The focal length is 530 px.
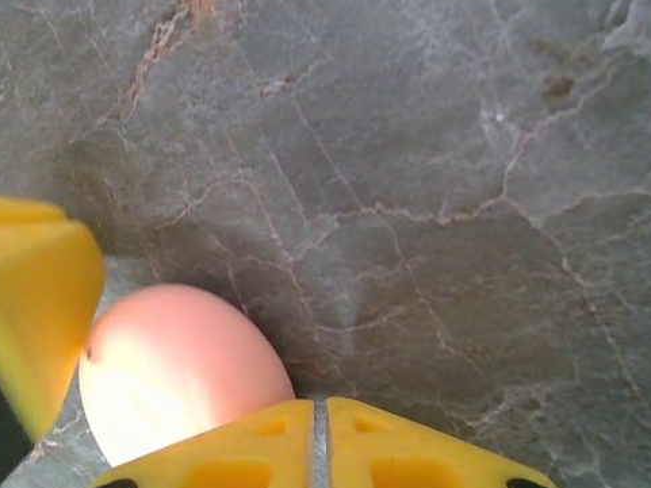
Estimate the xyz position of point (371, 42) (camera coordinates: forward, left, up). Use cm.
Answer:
(7.7, -0.7, 3.0)

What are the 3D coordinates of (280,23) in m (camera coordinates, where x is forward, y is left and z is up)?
(0.083, 0.007, 0.035)

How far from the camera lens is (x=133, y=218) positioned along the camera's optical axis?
0.373ft

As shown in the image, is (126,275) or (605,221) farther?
(126,275)

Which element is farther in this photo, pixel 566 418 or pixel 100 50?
pixel 100 50

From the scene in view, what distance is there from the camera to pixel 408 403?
0.094 metres

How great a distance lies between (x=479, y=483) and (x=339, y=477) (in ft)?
0.055

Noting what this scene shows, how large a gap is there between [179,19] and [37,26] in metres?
0.041

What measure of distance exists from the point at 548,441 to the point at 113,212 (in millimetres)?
96

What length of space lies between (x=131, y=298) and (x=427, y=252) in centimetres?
6.1

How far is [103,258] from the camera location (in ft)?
0.404

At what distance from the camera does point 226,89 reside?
9.1cm

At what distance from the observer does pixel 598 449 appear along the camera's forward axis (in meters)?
0.080

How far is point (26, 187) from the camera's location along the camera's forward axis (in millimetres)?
130

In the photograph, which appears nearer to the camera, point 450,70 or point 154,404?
point 450,70

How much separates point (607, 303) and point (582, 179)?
0.018m

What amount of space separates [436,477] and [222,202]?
0.059m

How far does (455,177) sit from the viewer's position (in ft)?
0.253

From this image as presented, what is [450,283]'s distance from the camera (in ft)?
0.272

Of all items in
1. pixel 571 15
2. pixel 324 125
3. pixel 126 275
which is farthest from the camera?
pixel 126 275

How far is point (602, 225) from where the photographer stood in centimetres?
7.0

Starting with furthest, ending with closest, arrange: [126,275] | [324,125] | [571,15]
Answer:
[126,275] → [324,125] → [571,15]

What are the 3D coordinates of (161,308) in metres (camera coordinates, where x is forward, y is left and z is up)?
(0.101, 0.031, -0.012)
